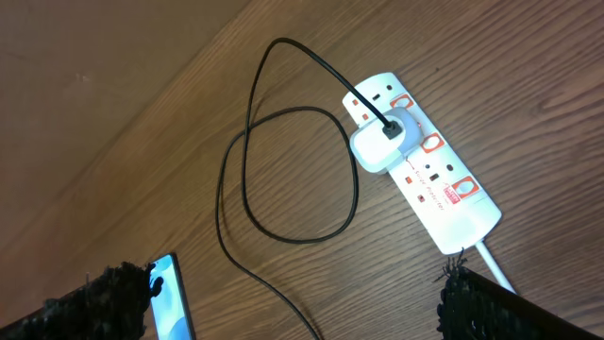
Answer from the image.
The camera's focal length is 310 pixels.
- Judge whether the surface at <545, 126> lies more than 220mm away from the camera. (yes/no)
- yes
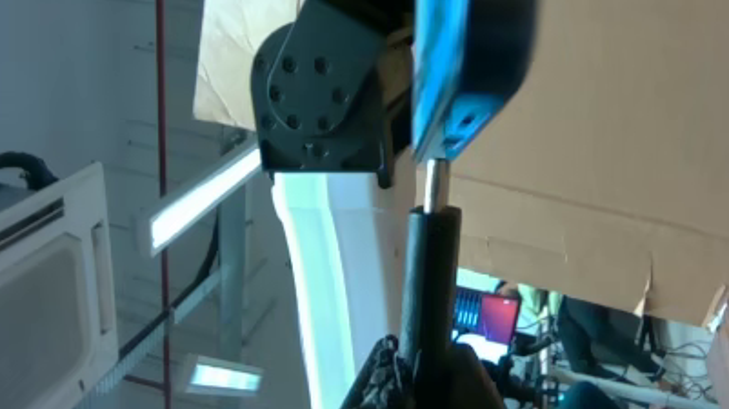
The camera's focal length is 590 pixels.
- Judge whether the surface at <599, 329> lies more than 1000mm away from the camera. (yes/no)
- yes
